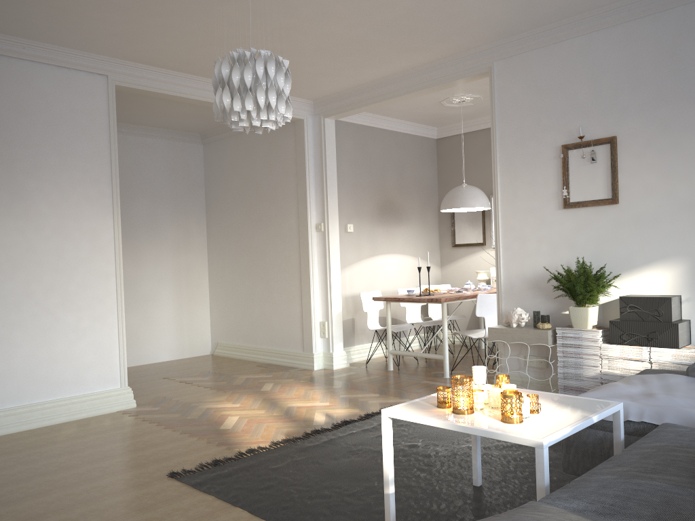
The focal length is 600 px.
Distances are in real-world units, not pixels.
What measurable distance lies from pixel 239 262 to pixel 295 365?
4.96 feet

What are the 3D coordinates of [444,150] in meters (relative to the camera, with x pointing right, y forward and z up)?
(1.26, 7.76, 1.54)

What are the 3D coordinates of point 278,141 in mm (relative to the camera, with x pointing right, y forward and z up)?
(-753, 6579, 1406)

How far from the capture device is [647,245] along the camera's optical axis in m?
4.04

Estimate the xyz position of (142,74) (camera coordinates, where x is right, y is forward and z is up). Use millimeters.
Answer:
(-1686, 4958, 1613)

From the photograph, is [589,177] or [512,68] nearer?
[589,177]

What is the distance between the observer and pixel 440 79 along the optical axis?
5183 mm

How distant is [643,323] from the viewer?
151 inches

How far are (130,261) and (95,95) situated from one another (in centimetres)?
262

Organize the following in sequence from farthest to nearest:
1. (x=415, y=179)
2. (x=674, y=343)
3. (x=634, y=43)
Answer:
(x=415, y=179) → (x=634, y=43) → (x=674, y=343)

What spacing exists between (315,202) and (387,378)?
6.56 ft

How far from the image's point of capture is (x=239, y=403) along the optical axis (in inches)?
192

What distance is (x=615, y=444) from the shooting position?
8.00ft

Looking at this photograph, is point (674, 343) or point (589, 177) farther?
point (589, 177)

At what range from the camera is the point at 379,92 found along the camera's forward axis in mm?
5653

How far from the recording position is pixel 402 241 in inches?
289

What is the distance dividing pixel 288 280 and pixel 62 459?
3296 millimetres

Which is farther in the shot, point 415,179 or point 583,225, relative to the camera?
point 415,179

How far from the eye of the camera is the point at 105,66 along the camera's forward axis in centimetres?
474

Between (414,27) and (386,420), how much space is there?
120 inches

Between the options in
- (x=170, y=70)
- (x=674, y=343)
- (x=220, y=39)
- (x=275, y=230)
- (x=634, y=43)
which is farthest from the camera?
(x=275, y=230)

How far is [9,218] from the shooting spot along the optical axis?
169 inches

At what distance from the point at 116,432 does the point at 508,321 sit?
9.65ft
